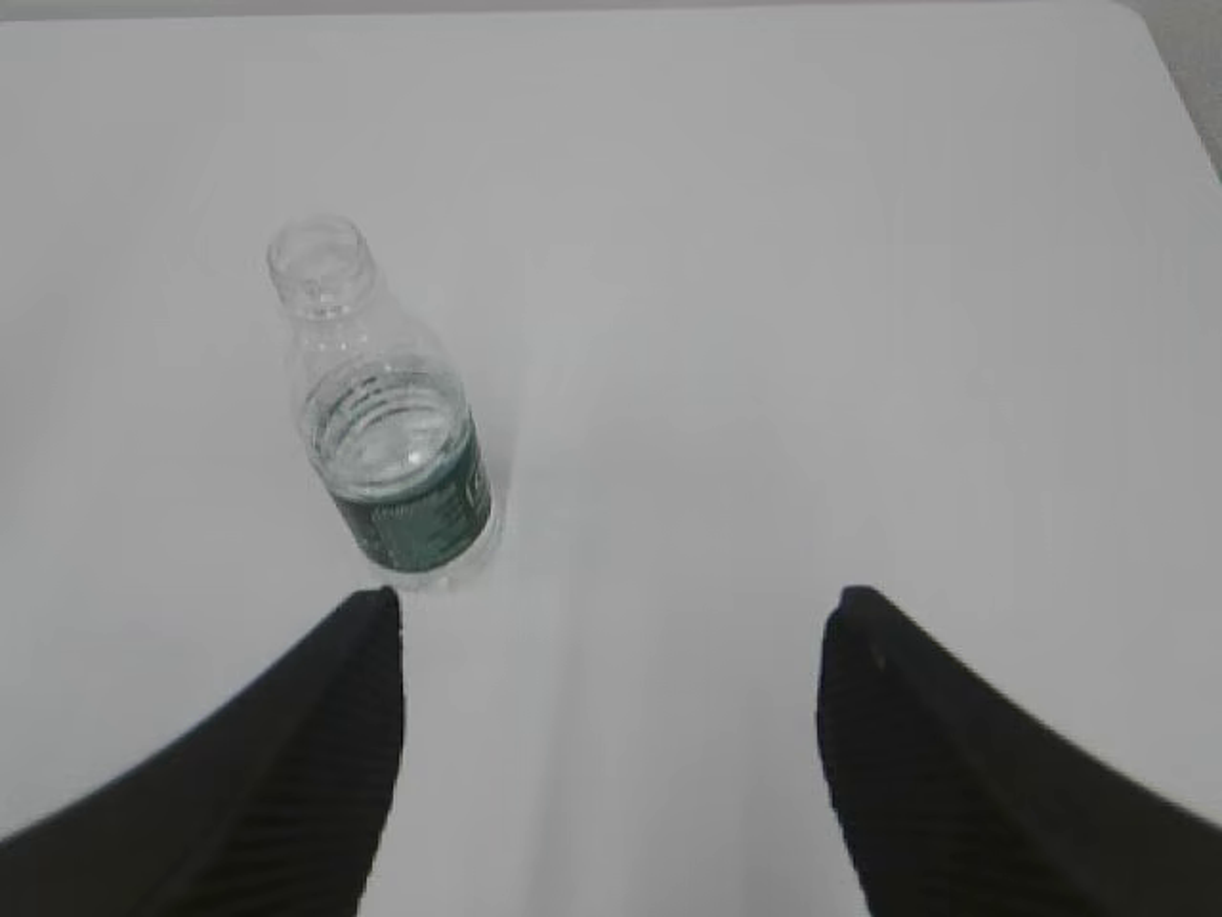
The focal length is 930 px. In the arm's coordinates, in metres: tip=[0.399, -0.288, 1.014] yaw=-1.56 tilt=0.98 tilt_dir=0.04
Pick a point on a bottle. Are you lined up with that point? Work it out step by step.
Bottle: at (386, 430)
Going straight down, the gripper lands at: (629, 870)
Offset right in the image: about -0.079 m
Offset up in the image: about 0.127 m
Image right, in the arm's axes = (cos(yaw), sin(yaw)) = (cos(-1.56), sin(-1.56)) = (0.011, -1.000)
Image up, in the arm's axes = (-sin(yaw), cos(yaw)) = (1.000, 0.011)
Move = offset right * image right + offset up * image up = -0.079 * (0.011, -1.000) + 0.127 * (1.000, 0.011) = (0.126, 0.080) m
New position = tip + move = (0.399, -0.288) + (0.126, 0.080) = (0.525, -0.208) m
Distance to move = sqrt(0.126^2 + 0.080^2) = 0.149 m
Lined up (within 0.02 m)? 0.149 >= 0.02, so no
